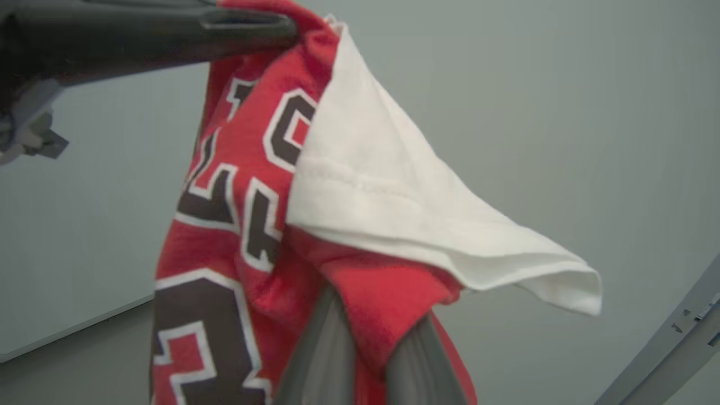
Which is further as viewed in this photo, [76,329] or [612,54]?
[76,329]

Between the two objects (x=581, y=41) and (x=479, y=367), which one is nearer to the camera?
(x=581, y=41)

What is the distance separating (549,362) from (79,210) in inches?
35.04

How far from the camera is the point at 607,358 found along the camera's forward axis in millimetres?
421

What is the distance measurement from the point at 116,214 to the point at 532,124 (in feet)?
2.500

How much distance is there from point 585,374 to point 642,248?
0.230 metres

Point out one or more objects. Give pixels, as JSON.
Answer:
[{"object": "sleeve", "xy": [394, 208]}]

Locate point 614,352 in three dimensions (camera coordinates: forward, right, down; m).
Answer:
(0.416, 0.404, 0.240)

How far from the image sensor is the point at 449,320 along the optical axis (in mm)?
544

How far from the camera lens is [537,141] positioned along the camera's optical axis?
0.430 metres

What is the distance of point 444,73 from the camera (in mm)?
478

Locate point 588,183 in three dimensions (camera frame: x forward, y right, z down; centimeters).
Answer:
(40.5, 34.4, -2.6)

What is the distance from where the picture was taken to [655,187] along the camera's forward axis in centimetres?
36.6

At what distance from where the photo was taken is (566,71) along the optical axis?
1.296ft

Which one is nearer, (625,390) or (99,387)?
(625,390)

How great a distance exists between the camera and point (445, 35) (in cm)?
46.7

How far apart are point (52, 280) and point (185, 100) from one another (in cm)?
41.8

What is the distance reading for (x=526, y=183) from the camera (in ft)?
1.463
